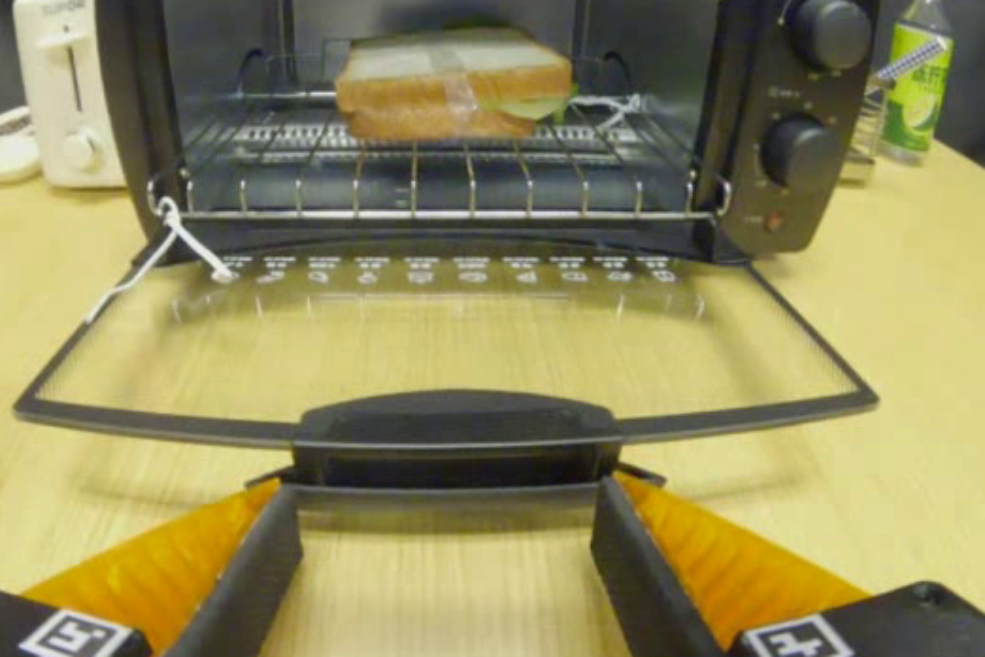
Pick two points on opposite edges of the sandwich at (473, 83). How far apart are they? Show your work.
Physical size ~ 10.1 cm
Edge pixels: (336, 88), (570, 80)
Apparent size = sqrt((570 - 336)**2 + (88 - 80)**2) = 234 px
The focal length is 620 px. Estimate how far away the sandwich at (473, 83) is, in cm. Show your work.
Distance from the camera = focal length * physical size / apparent size = 620 * 10.1 / 234 = 26.8 cm
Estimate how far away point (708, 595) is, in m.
0.09
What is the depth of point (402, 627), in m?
0.14
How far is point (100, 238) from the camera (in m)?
0.33
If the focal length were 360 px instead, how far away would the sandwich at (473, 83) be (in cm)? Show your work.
Distance from the camera = focal length * physical size / apparent size = 360 * 10.1 / 234 = 15.5 cm
